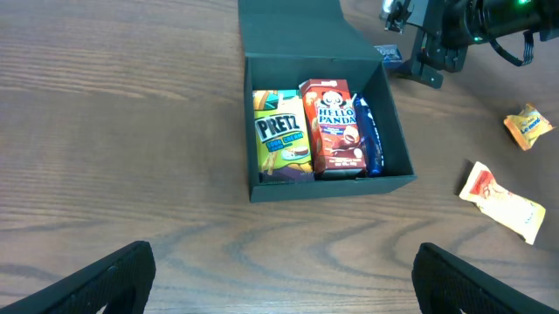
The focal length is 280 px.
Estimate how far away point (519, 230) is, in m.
0.414
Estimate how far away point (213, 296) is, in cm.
33.5
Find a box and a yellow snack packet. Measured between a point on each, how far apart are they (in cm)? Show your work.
Box: at (303, 44), depth ≈ 41.3 cm
Yellow snack packet: at (515, 212), depth ≈ 41.2 cm
Offset across the image ≈ 39.7 cm
Depth offset = 41.3 - 41.2 = 0.1 cm
Straight-line distance = √(offset across the image² + depth offset²) = √(39.7² + 0.1²) = 39.7 cm
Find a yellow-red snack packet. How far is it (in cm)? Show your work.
Position in the image: (527, 125)
Edges: (514, 136), (540, 113)
Size in pixels = √((540 - 514)² + (136 - 113)²) = 35 px
Actual size ≈ 5.6 cm
Distance = focal length × actual size / size in pixels = 280 × 5.6 / 35 = 44.8 cm
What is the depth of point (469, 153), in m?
0.467
